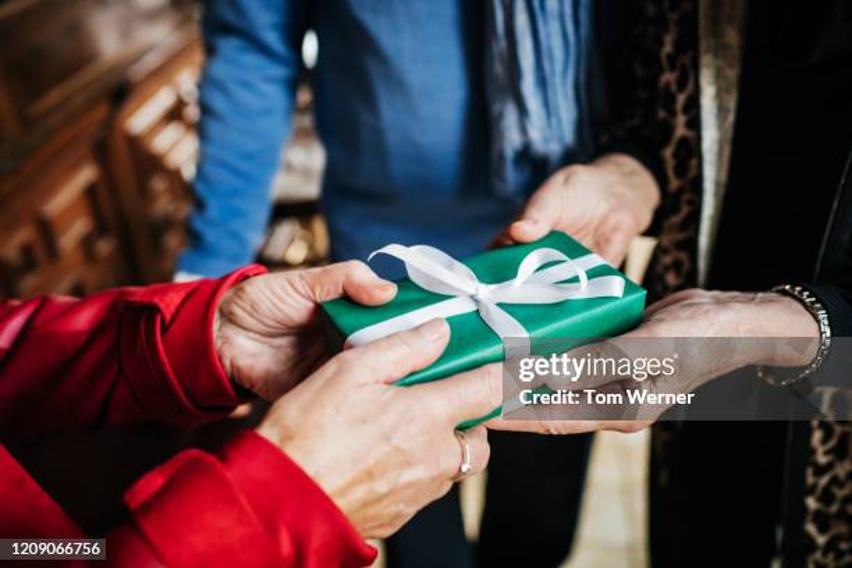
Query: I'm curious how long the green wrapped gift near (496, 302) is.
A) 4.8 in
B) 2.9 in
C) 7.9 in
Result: C)
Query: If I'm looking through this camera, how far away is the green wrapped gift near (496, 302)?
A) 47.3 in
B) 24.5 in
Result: B)
